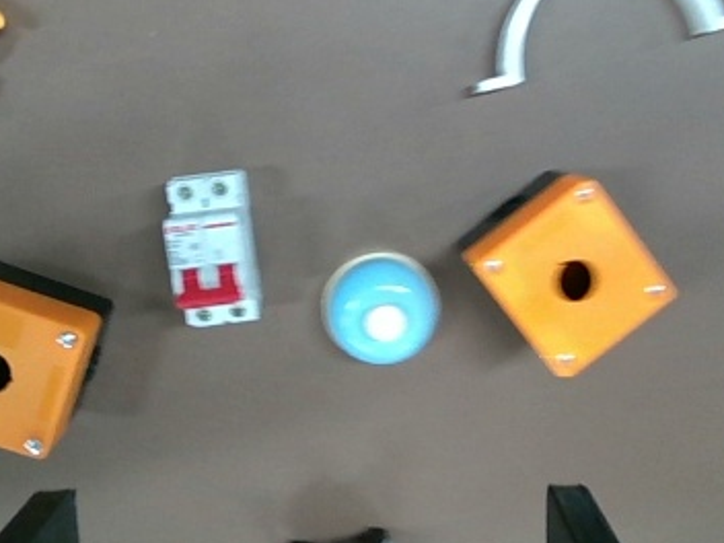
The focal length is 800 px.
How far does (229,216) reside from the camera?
38.2 centimetres

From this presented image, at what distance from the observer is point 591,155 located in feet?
1.474

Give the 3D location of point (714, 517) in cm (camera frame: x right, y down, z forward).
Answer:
(21.9, 15.2, 50.3)

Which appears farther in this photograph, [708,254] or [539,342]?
[708,254]

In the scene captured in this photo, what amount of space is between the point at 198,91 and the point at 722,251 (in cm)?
31.6

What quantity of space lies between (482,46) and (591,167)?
3.68 inches

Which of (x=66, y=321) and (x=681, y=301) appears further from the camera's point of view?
(x=681, y=301)

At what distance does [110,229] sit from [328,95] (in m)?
0.143

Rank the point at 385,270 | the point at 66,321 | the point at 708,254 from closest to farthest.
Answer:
the point at 66,321
the point at 385,270
the point at 708,254

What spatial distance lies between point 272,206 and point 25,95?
5.77 inches

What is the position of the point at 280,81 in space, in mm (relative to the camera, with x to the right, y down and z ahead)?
(-45, -105, 432)

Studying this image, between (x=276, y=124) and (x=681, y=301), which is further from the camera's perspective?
(x=681, y=301)

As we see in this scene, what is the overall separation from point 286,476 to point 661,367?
0.763ft

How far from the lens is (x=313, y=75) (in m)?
0.432

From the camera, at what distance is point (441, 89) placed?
1.434ft

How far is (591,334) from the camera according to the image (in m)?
0.405

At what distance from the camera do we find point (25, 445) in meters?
0.400

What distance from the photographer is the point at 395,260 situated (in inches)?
17.30

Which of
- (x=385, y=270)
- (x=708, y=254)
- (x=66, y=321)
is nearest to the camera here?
(x=66, y=321)

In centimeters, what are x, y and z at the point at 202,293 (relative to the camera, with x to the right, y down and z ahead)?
(-7.7, 1.0, 38.6)

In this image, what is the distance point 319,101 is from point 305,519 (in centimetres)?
24.8

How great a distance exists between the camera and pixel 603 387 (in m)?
0.481

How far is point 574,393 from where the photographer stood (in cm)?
48.0
